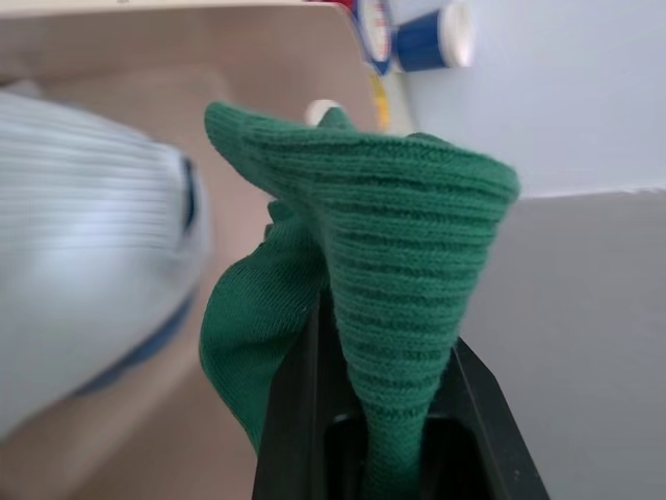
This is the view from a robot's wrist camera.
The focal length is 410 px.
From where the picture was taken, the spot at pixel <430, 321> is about 5 centimeters away.
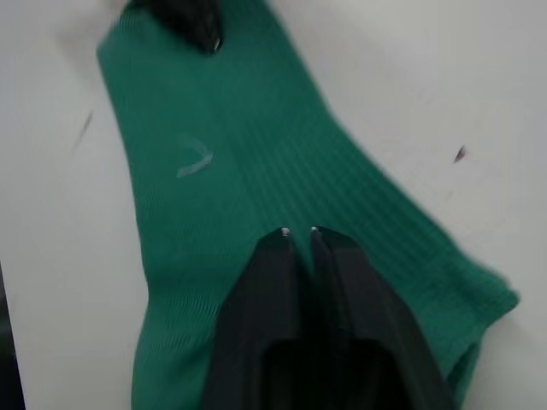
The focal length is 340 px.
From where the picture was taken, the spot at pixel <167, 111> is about 14 centimeters away.
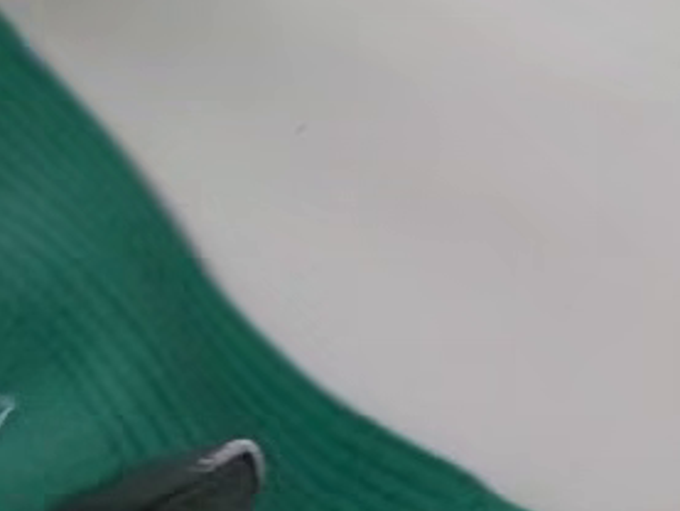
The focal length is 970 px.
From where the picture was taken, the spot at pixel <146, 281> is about 18 centimeters away.
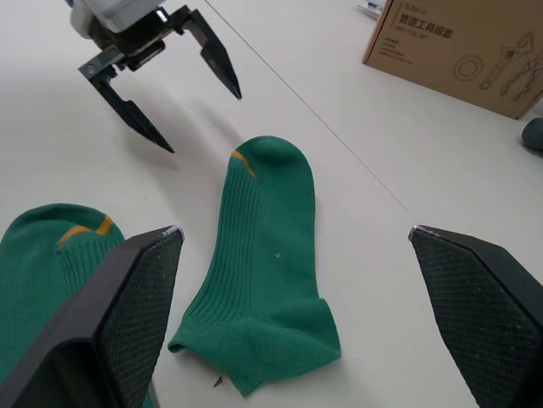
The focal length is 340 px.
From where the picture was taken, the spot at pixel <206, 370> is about 19 centimeters away.
